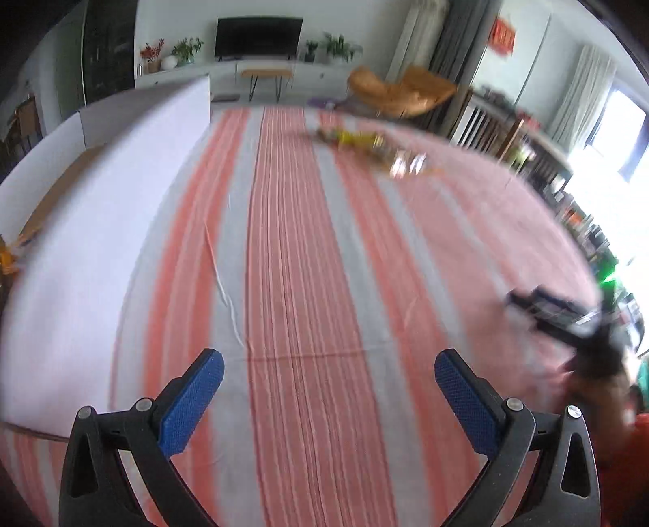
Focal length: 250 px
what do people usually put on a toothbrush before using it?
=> Toothpaste
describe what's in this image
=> A wide-angle wrist view of a striped cloth-covered surface in a living room, with a large white-walled box on the left, a shiny packet near the far end and a second gripper held at the right.
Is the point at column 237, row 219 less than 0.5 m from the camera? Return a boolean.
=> true
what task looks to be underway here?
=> Possibly packing items into a box
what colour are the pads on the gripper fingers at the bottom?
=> The pads are blue.
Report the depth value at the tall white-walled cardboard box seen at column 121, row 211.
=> 0.127 m
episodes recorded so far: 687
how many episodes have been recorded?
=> 687 episodes have been recorded.
